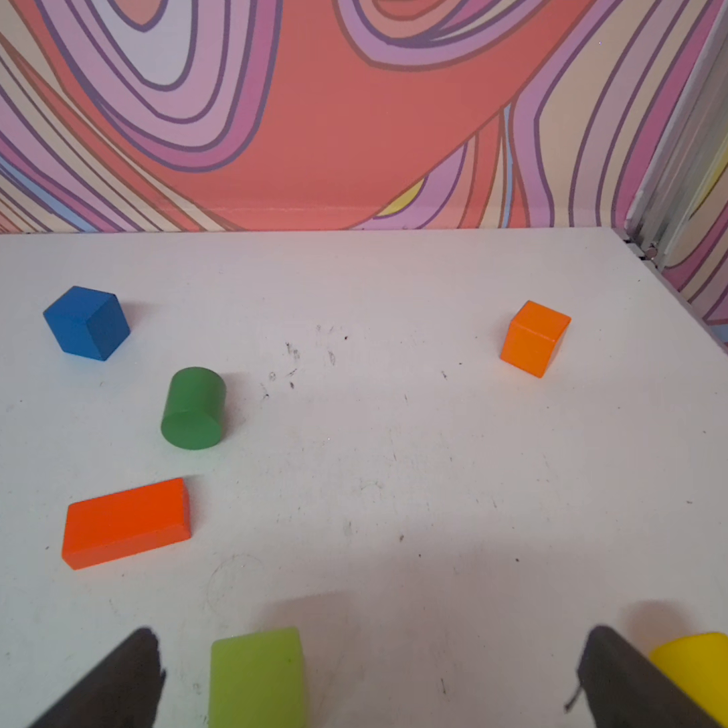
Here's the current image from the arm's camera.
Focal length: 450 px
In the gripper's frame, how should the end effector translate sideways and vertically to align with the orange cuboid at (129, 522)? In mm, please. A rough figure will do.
left by 110 mm, down by 50 mm
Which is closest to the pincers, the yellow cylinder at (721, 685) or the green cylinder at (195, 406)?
the yellow cylinder
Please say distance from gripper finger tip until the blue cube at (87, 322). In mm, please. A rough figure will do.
262 mm
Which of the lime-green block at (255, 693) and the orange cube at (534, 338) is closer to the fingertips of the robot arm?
the lime-green block
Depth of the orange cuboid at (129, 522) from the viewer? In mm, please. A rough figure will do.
204 mm
